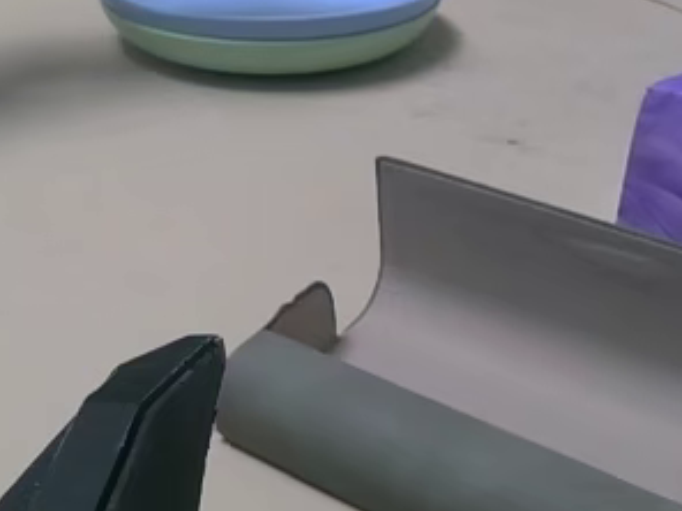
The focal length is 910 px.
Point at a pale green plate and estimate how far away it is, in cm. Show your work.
Location: (263, 54)
Endpoints: (132, 44), (416, 40)
Size in the image = sqrt((416 - 132)**2 + (44 - 40)**2) = 284 px
True size ~ 14.7 cm
Depth = focal length * true size / size in the image = 910 * 14.7 / 284 = 47.1 cm
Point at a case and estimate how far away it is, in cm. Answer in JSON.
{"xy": [563, 408], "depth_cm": 26.2}
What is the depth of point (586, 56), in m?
0.519
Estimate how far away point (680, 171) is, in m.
0.308
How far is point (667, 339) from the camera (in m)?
0.252
